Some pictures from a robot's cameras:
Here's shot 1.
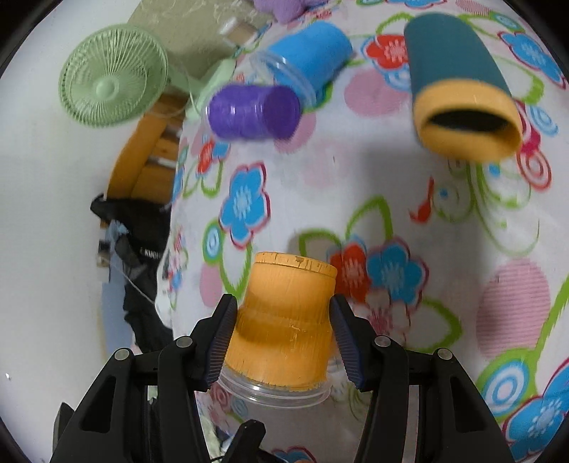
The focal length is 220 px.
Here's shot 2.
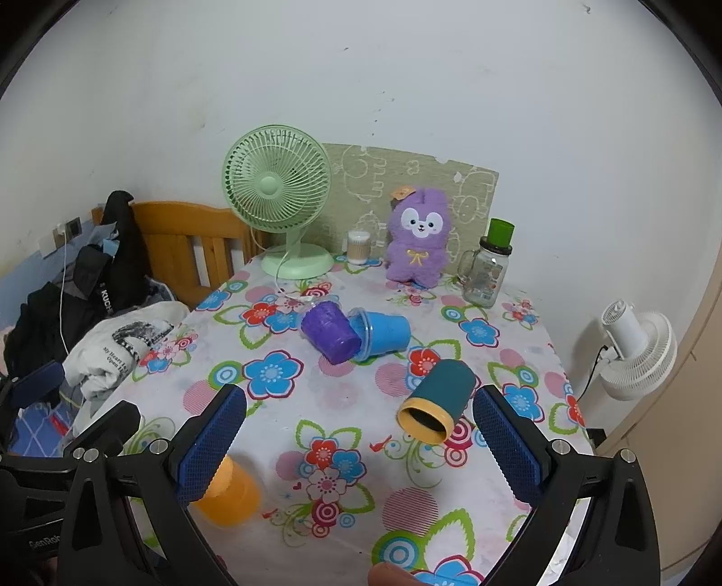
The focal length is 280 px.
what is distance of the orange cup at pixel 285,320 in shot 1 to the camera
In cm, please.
10.1 centimetres.
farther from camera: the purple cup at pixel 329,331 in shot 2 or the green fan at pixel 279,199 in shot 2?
The green fan.
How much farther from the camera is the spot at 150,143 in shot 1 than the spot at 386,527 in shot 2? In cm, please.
33.9 centimetres.
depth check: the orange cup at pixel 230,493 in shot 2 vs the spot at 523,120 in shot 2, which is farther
The spot at 523,120 in shot 2.
